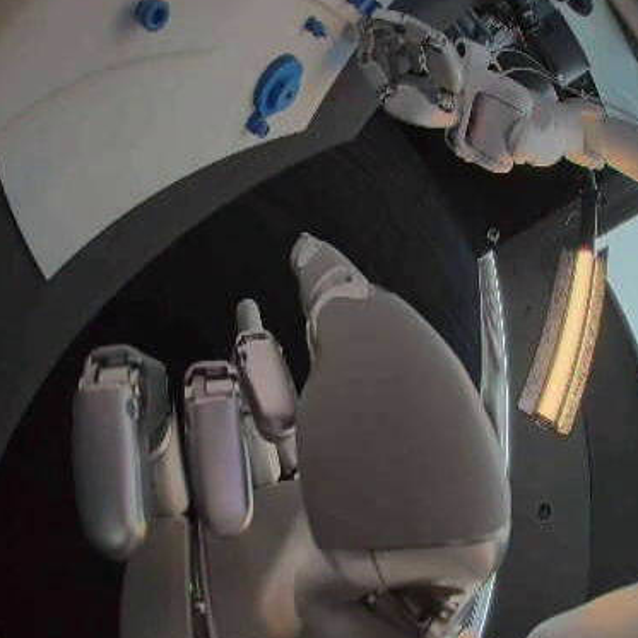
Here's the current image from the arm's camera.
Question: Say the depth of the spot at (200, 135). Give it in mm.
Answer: The depth is 177 millimeters.

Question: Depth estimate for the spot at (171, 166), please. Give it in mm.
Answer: Roughly 172 millimeters.

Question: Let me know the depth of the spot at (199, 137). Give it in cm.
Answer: It's roughly 17.7 centimeters from the lens.

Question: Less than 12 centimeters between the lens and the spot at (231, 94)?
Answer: no

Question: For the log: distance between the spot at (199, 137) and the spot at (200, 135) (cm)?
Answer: My estimate is 0.2 centimeters.

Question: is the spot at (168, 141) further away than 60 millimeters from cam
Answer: yes

